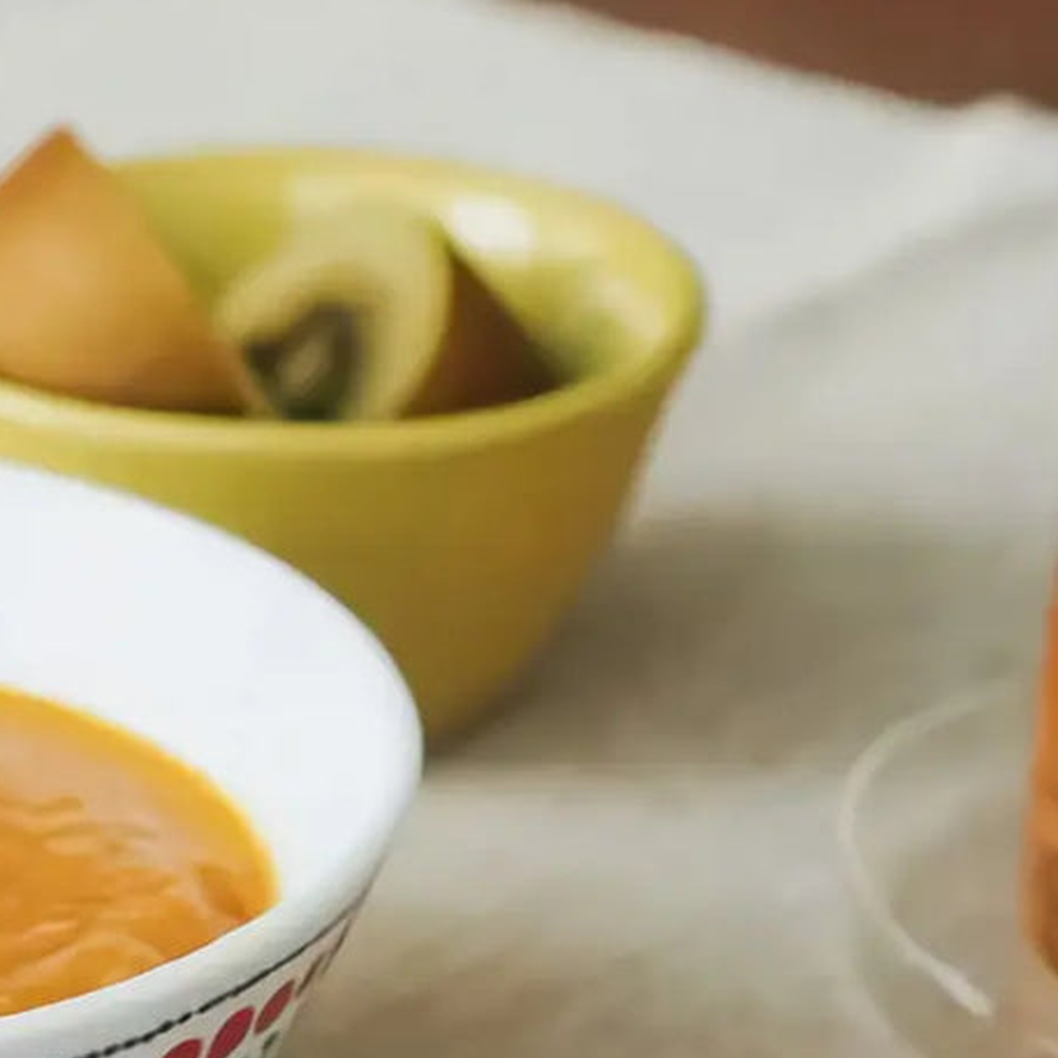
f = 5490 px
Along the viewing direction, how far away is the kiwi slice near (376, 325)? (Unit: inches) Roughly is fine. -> 28 in
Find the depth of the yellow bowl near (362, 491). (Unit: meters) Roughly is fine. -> 0.67 m
